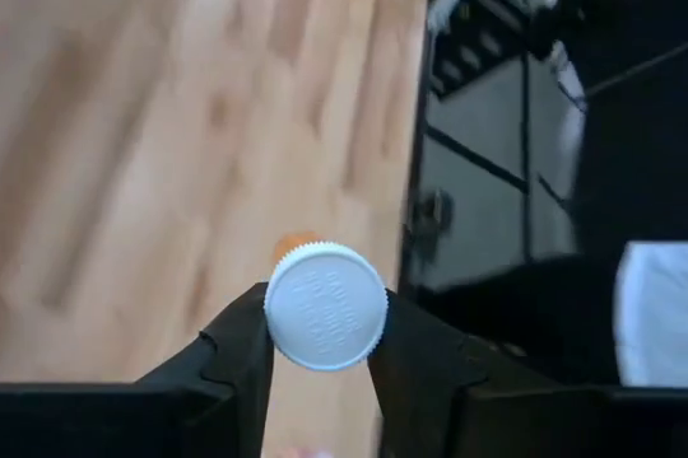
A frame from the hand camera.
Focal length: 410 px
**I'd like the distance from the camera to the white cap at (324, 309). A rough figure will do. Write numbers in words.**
Eight centimetres.

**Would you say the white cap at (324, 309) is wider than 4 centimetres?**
No.

